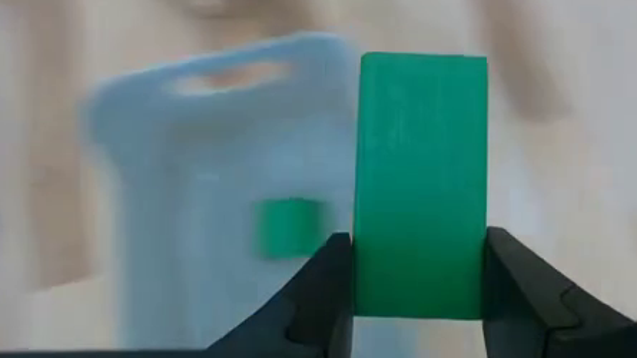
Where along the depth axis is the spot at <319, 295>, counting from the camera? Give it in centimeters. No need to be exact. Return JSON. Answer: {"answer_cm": 7}
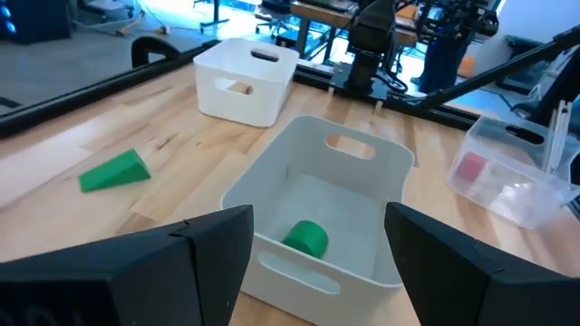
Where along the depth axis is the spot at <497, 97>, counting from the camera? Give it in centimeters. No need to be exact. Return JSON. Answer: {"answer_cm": 336}
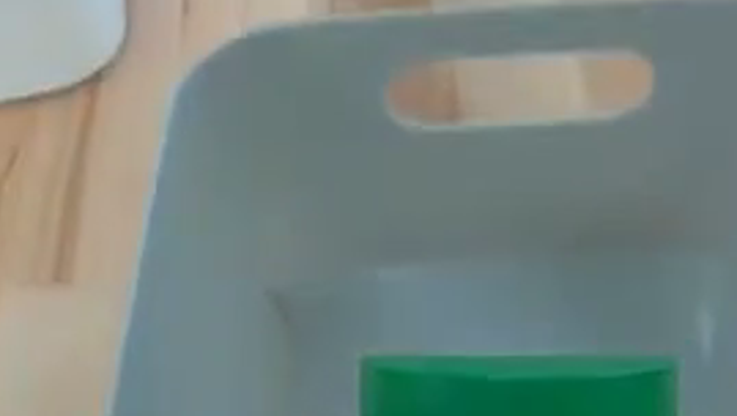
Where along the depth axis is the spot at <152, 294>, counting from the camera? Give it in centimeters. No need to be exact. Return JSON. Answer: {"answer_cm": 16}
